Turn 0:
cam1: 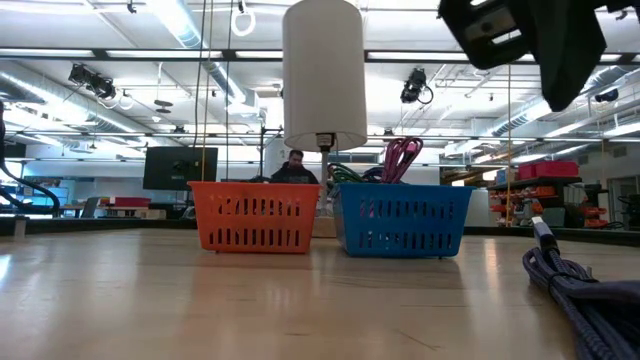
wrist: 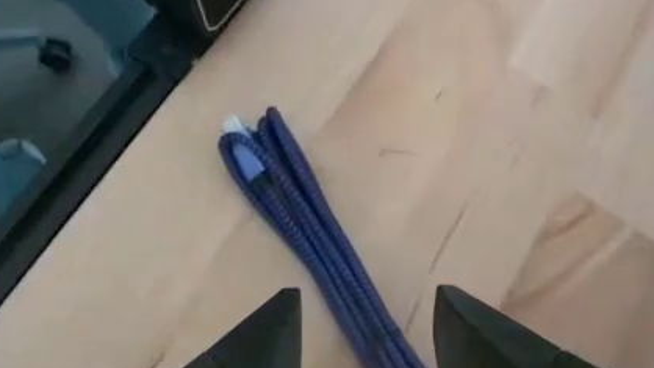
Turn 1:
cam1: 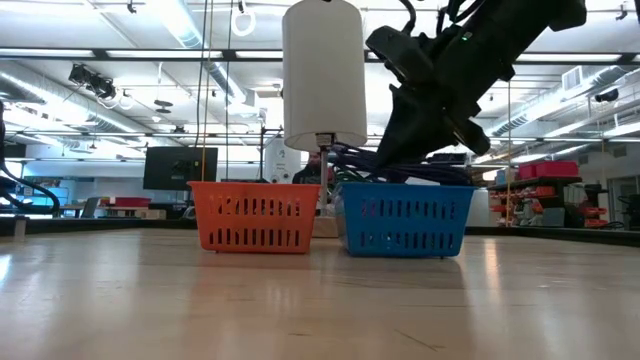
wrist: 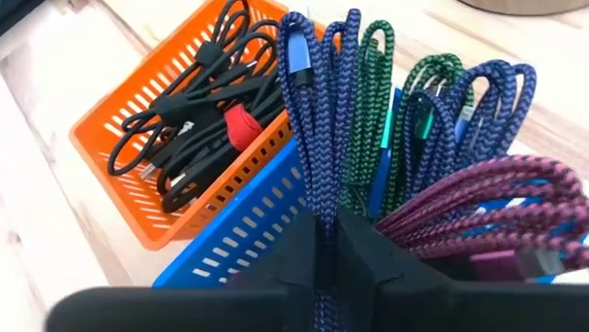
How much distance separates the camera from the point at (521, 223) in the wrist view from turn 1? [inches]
2.9 inches
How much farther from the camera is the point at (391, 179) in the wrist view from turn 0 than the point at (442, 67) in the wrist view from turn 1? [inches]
2.7 inches
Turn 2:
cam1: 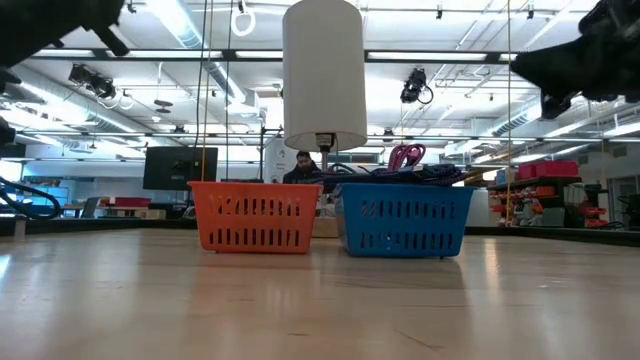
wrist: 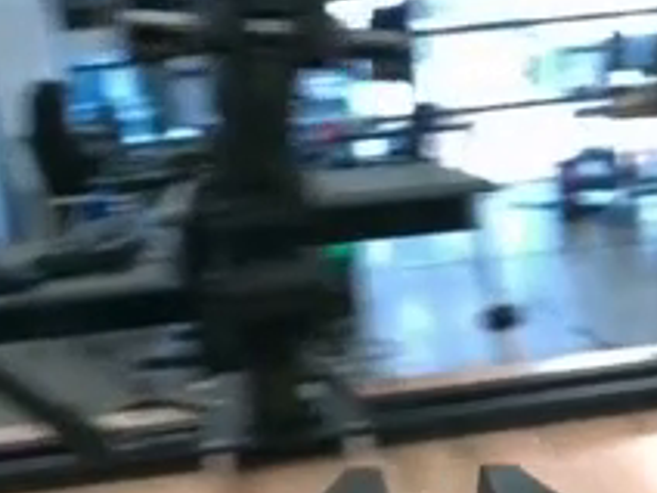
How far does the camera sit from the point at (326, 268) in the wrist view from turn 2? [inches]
30.0 inches
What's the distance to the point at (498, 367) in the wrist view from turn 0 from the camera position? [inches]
2.9 inches
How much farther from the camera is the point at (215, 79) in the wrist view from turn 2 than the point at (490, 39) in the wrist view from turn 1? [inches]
16.8 inches
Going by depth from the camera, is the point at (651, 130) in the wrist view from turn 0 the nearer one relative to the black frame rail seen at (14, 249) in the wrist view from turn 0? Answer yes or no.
no
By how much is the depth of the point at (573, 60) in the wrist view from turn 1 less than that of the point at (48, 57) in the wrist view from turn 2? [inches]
194.7 inches
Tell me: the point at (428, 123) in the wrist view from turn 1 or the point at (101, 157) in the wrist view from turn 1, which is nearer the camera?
the point at (428, 123) in the wrist view from turn 1
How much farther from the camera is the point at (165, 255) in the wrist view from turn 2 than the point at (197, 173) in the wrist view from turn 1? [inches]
48.2 inches
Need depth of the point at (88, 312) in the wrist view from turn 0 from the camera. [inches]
6.8 inches
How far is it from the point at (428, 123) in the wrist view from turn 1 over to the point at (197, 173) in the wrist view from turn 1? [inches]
4.9 inches
